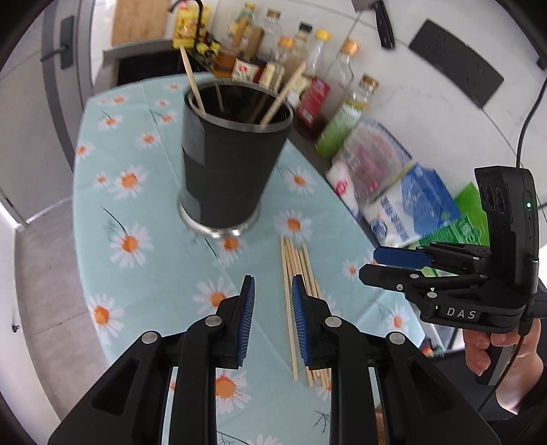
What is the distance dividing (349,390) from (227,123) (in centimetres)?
16.7

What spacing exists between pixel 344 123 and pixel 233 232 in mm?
296

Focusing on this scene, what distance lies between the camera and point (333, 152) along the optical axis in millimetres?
419

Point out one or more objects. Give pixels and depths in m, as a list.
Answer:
- black utensil cup (227, 160): 0.168 m
- daisy tablecloth (143, 219): 0.244 m

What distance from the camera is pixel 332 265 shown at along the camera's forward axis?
0.306 m

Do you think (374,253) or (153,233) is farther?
(153,233)

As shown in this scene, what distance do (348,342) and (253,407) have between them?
201mm

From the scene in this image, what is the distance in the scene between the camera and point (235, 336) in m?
0.074

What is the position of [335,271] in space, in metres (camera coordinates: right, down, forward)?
(0.091, 0.064, 0.302)

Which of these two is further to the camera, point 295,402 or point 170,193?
point 170,193

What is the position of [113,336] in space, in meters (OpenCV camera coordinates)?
(-0.181, 0.121, 0.162)

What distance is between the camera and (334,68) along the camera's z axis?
32.7 centimetres

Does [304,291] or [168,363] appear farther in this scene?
[304,291]

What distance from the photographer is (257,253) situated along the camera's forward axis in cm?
27.6

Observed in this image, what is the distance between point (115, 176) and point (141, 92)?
0.313 meters

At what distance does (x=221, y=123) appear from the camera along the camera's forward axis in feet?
0.457

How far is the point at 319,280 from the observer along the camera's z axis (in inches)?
11.28

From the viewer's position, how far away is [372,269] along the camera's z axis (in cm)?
15.8
